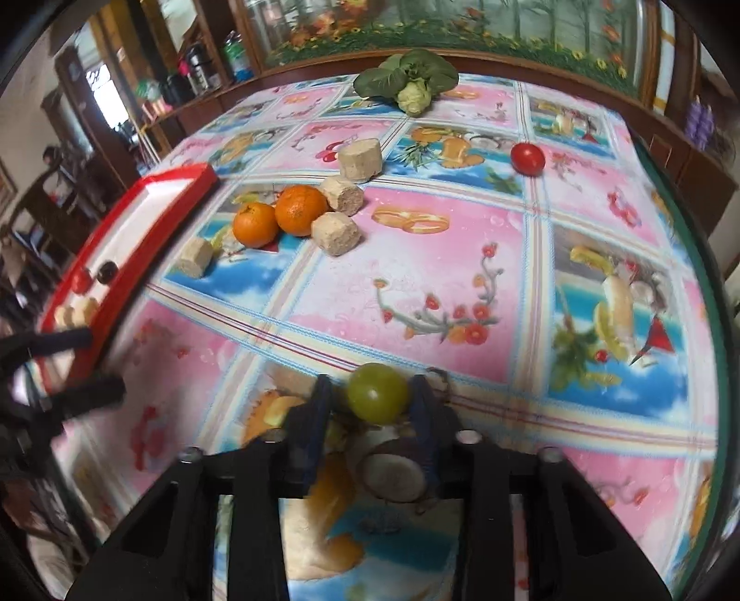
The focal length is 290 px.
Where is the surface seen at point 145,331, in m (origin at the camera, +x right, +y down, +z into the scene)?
(-0.172, 0.018, 0.171)

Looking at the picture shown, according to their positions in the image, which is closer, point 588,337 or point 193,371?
point 588,337

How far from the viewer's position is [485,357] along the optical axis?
0.418ft

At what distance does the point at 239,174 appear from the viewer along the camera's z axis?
0.268 meters

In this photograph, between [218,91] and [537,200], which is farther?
[218,91]

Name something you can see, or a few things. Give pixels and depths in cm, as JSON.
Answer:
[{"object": "worktop", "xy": [416, 258], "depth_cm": 16.5}]

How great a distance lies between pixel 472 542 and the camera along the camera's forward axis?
40 mm

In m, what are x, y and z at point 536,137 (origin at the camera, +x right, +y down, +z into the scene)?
(0.192, -0.195, 0.238)

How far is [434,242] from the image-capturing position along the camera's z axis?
169 millimetres

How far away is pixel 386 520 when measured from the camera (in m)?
0.095

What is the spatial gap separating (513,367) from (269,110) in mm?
534

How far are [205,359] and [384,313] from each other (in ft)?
0.362

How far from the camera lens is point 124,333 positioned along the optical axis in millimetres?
175

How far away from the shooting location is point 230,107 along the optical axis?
3.479 ft

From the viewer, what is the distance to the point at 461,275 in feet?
0.505

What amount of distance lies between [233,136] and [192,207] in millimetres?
222

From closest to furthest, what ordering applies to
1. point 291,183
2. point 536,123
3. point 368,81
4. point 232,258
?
point 232,258 → point 291,183 → point 536,123 → point 368,81
